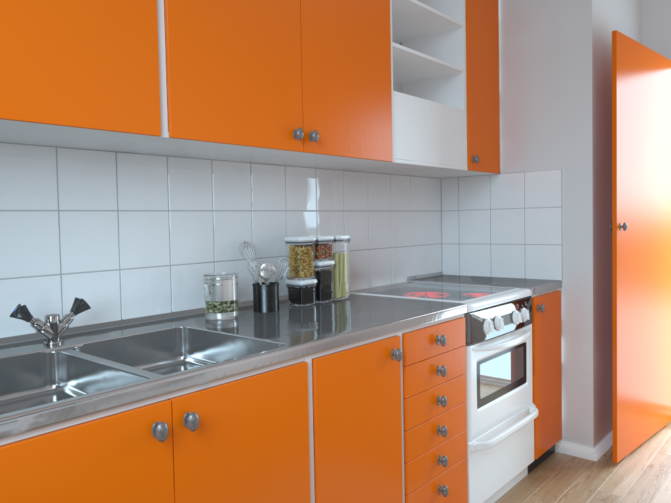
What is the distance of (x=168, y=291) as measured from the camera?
6.46 ft

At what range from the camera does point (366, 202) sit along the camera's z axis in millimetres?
2792

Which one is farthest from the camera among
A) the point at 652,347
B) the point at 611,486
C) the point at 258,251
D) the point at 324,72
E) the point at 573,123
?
the point at 652,347

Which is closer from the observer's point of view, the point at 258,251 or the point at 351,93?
the point at 351,93

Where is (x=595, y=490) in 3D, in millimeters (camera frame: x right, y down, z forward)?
(1192, 1055, 2490)

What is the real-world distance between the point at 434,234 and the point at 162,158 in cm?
178

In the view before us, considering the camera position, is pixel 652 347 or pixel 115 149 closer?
pixel 115 149

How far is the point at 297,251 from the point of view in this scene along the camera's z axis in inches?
85.3

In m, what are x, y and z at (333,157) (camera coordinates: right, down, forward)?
(0.06, -0.32, 2.13)

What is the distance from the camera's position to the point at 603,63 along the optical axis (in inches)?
113

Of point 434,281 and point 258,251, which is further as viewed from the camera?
point 434,281

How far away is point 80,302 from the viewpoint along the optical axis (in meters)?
1.61

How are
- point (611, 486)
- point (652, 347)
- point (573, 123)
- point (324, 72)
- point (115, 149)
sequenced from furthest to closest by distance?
point (652, 347) > point (573, 123) > point (611, 486) > point (324, 72) > point (115, 149)

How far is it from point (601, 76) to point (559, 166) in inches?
18.9

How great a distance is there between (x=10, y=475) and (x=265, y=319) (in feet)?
3.24

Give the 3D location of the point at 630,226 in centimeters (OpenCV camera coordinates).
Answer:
(151, -9, 281)

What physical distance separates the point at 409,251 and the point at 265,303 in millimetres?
1242

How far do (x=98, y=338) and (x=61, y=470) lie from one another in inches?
25.2

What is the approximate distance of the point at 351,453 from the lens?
165 centimetres

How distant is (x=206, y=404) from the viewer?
127 centimetres

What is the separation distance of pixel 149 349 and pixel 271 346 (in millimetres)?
422

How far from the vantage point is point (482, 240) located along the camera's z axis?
10.3 ft

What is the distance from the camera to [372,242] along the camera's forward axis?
2.83 meters
